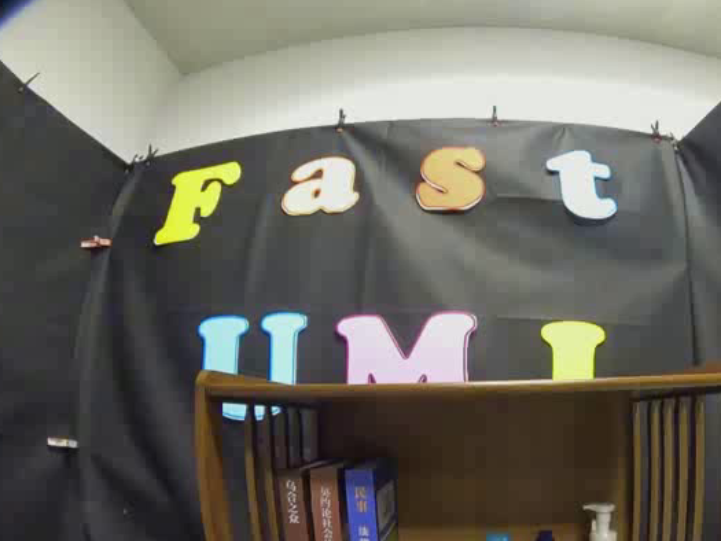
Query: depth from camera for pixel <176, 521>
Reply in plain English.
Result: 102.5 cm.
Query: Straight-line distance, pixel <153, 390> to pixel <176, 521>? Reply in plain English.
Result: The distance is about 42.2 cm.
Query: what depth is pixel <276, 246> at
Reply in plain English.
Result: It's 127.6 cm away.
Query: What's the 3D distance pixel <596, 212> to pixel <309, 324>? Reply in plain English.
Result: My estimate is 86.5 cm.
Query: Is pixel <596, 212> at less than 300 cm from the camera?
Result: Yes
